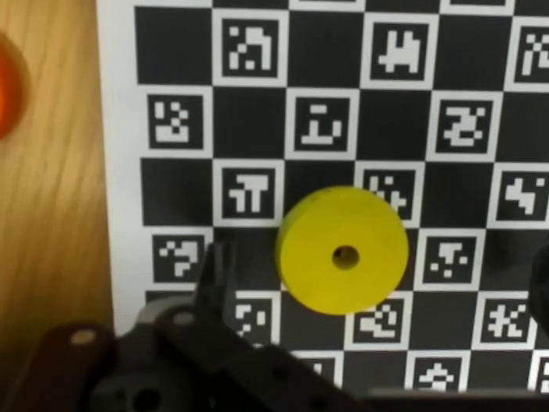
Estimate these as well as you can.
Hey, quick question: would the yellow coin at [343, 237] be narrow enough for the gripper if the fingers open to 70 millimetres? Yes.
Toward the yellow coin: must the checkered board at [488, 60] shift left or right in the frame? Left.
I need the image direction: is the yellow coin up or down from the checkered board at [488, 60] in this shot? Down.
